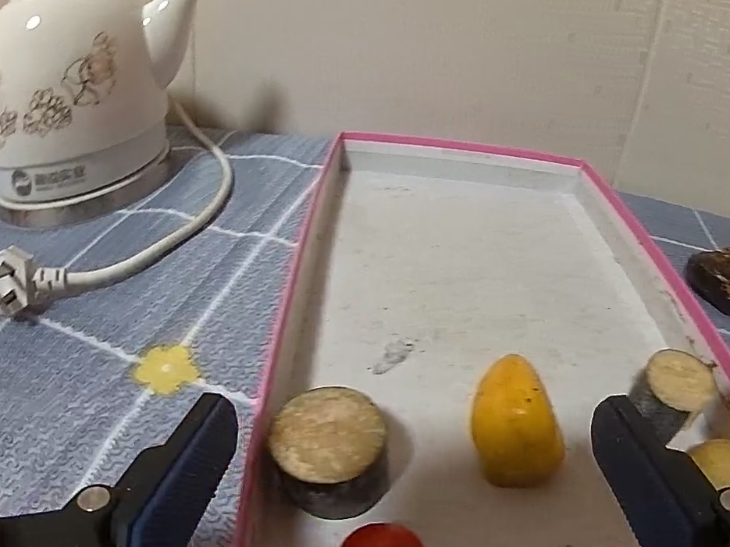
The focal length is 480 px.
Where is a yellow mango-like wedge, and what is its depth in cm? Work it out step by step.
Position in the image: (514, 428)
Endpoints: (471, 436), (553, 409)
Size in the image = √((553 - 471)² + (436 - 409)²) = 86 px
Actual size ≈ 2.8 cm
Distance = focal length · actual size / size in the image = 480 · 2.8 / 86 = 15.6 cm
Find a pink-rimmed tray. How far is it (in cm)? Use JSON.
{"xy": [440, 259], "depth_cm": 26.1}
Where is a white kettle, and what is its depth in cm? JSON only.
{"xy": [76, 65], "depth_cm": 20.9}
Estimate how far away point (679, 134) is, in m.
0.36
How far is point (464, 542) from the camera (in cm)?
13.1
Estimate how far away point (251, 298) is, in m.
0.21
